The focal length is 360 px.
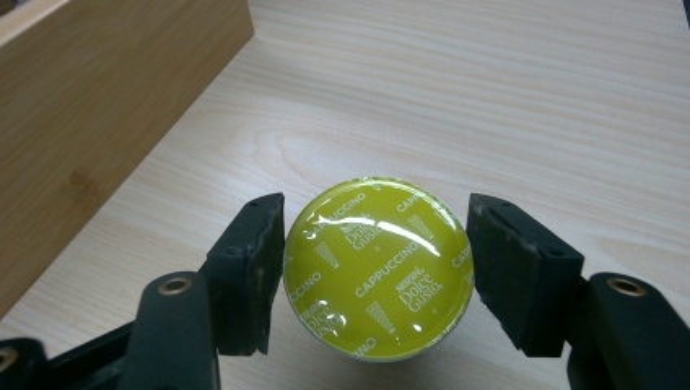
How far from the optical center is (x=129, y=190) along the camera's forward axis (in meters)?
0.169

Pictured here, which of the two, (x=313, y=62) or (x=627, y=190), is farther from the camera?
(x=313, y=62)

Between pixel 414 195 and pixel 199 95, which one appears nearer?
pixel 414 195

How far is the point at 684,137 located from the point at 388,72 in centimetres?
16.1

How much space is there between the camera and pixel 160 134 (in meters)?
0.185

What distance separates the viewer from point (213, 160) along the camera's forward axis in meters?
0.179

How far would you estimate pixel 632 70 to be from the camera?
0.214 meters

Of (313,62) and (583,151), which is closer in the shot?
(583,151)

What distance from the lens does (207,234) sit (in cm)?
15.6

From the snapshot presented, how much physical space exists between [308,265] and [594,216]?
0.142 m

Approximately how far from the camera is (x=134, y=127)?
0.552ft

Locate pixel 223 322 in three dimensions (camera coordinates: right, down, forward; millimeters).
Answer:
(-23, 25, 68)

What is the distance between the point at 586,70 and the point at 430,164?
0.128 meters

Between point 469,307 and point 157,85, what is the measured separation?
0.175 m

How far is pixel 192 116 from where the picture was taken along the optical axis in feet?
0.643

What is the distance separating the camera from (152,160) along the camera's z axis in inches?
7.07

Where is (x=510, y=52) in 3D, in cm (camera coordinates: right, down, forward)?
(10.6, -9.1, 22.4)

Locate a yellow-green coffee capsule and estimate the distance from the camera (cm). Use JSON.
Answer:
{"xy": [378, 267], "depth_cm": 8.4}
